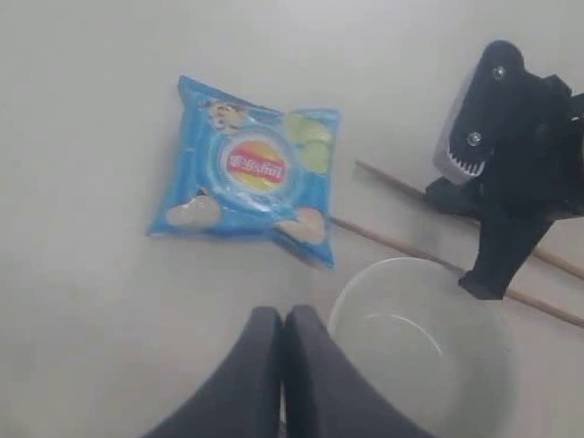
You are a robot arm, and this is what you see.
- distance camera the bowl at (423, 349)
- 0.391 metres
- Tell me the distance between the camera and the spot at pixel (207, 335).
- 0.364 metres
- Checking: how far is the spot at pixel (79, 50) from my camera right now?
- 0.429 metres
- Does the spot at pixel (167, 289) lie beyond 0.2 metres of the camera?
- yes
- What is the depth value of the spot at pixel (34, 414)?
- 0.322 metres
- Report the depth value at the spot at pixel (269, 175).
- 0.390 metres
- distance camera the spot at pixel (88, 82)
- 0.419 metres
- Tell me the distance between the camera and the spot at pixel (118, 174).
- 0.395 metres
